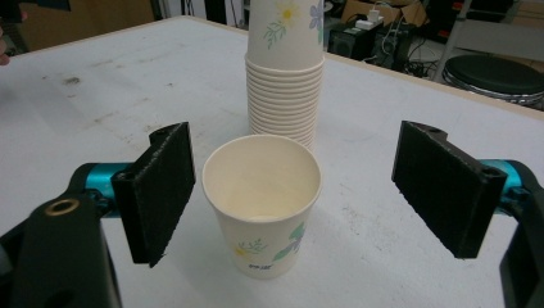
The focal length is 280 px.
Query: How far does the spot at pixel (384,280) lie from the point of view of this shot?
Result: Close to 7.8 inches.
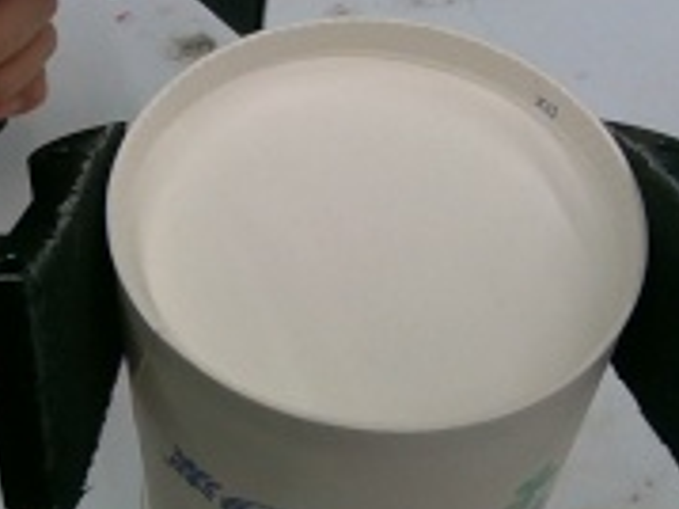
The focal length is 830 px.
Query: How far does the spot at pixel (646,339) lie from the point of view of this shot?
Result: Close to 3.7 inches.
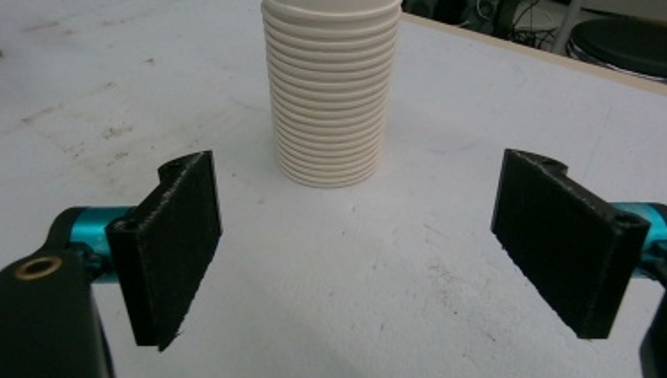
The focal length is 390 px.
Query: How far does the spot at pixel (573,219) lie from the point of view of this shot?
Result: Close to 3.2 inches.
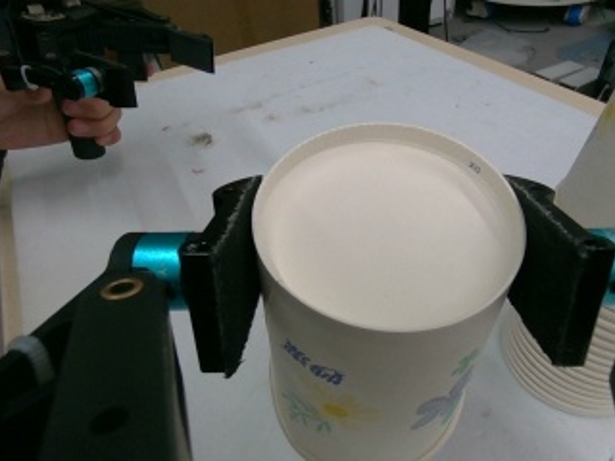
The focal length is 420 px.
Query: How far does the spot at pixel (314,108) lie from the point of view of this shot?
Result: Close to 17.9 inches.
